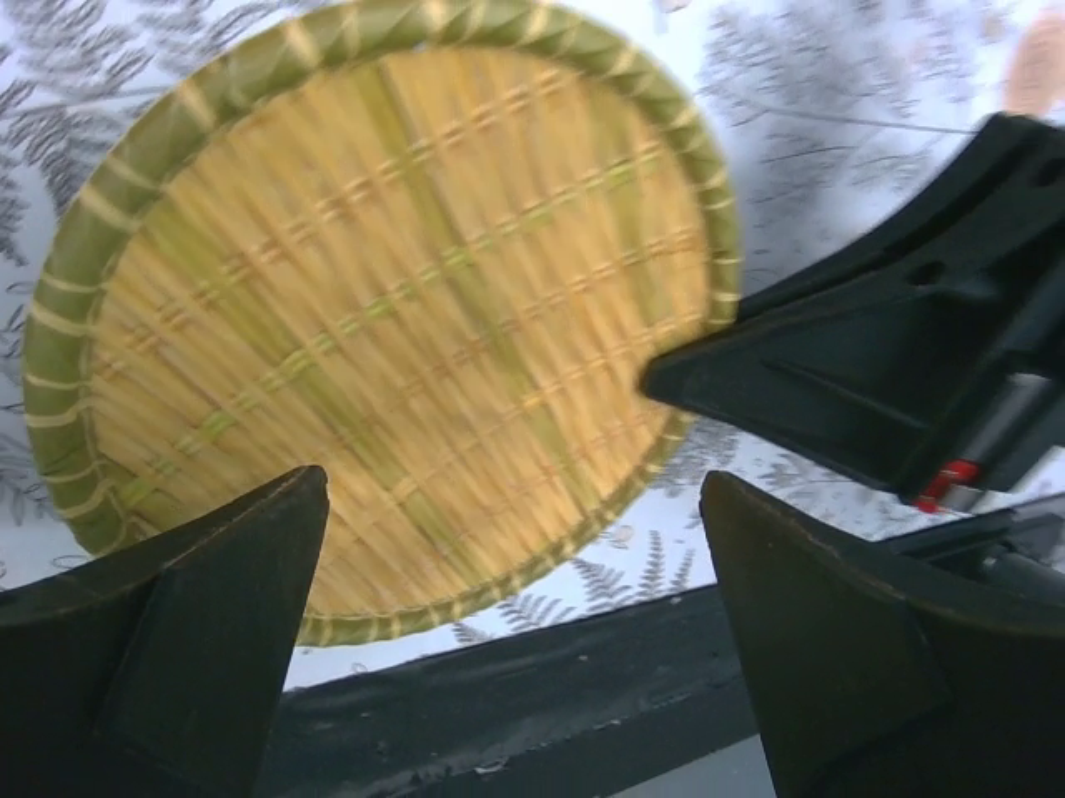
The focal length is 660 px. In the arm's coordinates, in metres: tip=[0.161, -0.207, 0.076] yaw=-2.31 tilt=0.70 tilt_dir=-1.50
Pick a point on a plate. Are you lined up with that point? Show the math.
Plate: at (368, 283)
Spot straight below the gripper: (434, 414)
Error right in the image ≈ -0.016 m
Error up in the image ≈ 0.040 m
Image right, in the arm's axes = (cos(yaw), sin(yaw)) = (cos(-2.31), sin(-2.31)) = (-0.674, -0.739)
Image up, in the arm's axes = (-sin(yaw), cos(yaw)) = (0.739, -0.674)
Move = error right * image right + error up * image up = -0.016 * (-0.674, -0.739) + 0.040 * (0.739, -0.674) = (0.040, -0.015) m
Target = tip + move = (0.161, -0.207) + (0.040, -0.015) = (0.201, -0.222) m
Distance to move = sqrt(0.040^2 + (-0.015)^2) = 0.043 m
Lined up (within 0.02 m)? 0.043 >= 0.02, so no
